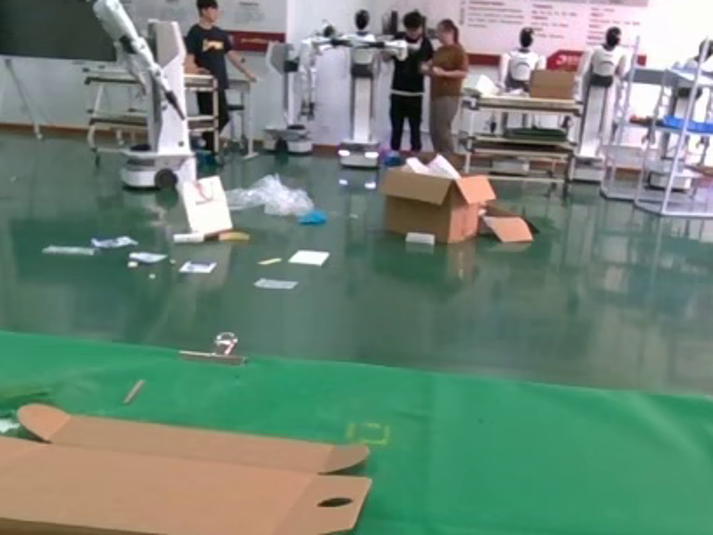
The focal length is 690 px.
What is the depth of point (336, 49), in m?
5.744
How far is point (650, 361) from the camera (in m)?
2.825
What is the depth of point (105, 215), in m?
4.233
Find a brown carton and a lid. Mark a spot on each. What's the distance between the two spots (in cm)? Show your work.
Brown carton: at (432, 205), depth ≈ 416.2 cm
Lid: at (55, 427), depth ≈ 59.5 cm
Gap across the image ≈ 118.1 cm
Depth gap = 416.2 − 59.5 = 356.7 cm
Total distance = √(gap across the image² + depth gap²) = √(118.1² + 356.7²) = 375.7 cm
